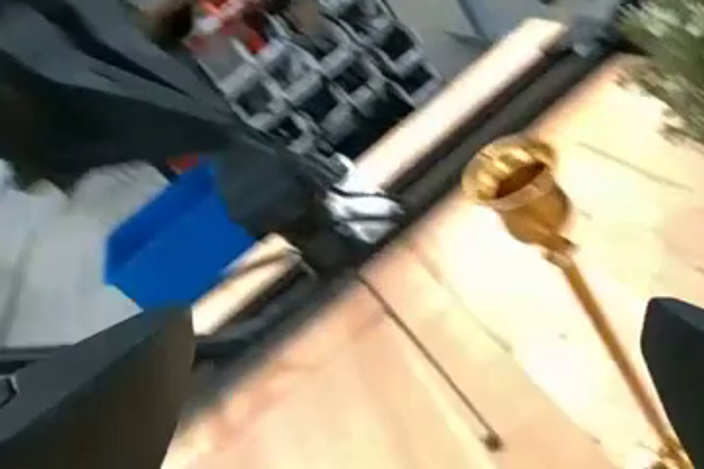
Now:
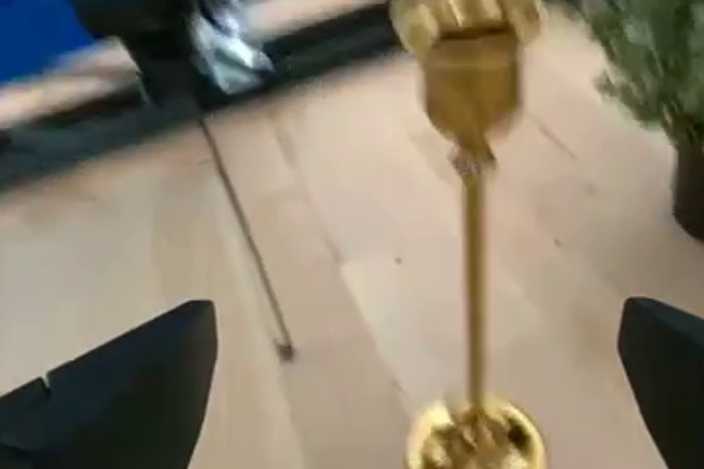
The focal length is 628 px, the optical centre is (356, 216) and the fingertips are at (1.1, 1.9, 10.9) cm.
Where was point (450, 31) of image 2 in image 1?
[503, 179]
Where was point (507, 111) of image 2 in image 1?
[565, 213]
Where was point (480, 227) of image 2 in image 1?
[590, 297]
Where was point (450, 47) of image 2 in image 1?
[509, 198]
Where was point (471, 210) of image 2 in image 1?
[577, 286]
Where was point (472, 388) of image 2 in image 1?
[654, 423]
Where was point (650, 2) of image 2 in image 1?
[674, 58]
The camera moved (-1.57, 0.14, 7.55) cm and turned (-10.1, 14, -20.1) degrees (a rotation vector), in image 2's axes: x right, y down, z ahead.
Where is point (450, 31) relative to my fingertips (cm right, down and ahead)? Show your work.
Same point in image 1: (503, 179)
Lens distortion: small
Corrected for the turn = (503, 179) rotated by (10.1, -14, 20.1) degrees = (374, 96)
Shift in x = 374 - 450 = -76 px
Pixels from centre = 374 - 356 = 18 px
Depth = (focal length × move right - pixels from centre × move ahead) / shift = (628 × (-1.57) - 18 × 7.55) / (-76) = (-985.96 - 135.9) / (-76) = -1121.86 / (-76) = 14.8 cm
Right of the camera = (x - centre x) × depth / focal length = (450 - 356) × 14.8 / 628 = 2.2 cm
Down from the camera = (y - centre y) × depth / focal length = (31 - 216) × 14.8 / 628 = -4.4 cm
From the fingertips = (right, down, depth) - fingertips = (2.2, -4.4, 14.8) - (1.1, 1.9, 10.9) = (1.1, -6.3, 3.9) cm
Is that point where the fingertips would close? no
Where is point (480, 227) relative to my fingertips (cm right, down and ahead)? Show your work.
Same point in image 1: (590, 297)
Lens distortion: small
Corrected for the turn = (590, 297) rotated by (10.1, -14, 20.1) degrees = (407, 231)
Shift in x = 407 - 480 = -73 px
Pixels from centre = 407 - 356 = 51 px
Depth = (focal length × move right - pixels from centre × move ahead) / shift = (628 × (-1.57) - 51 × 7.55) / (-73) = (-985.96 - 385.05) / (-73) = -1371.01 / (-73) = 18.8 cm
Right of the camera = (x - centre x) × depth / focal length = (480 - 356) × 18.8 / 628 = 3.7 cm
Down from the camera = (y - centre y) × depth / focal length = (227 - 216) × 18.8 / 628 = 0.3 cm
From the fingertips = (right, down, depth) - fingertips = (3.7, 0.3, 18.8) - (1.1, 1.9, 10.9) = (2.6, -1.6, 7.9) cm
Is that point where the fingertips would close? no
